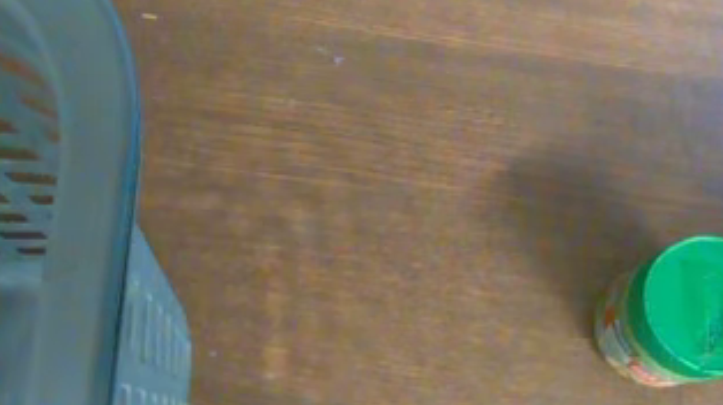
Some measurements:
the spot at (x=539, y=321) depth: 433 mm
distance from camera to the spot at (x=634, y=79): 481 mm
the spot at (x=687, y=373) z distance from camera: 356 mm
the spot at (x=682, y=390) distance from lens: 420 mm
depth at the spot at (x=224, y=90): 480 mm
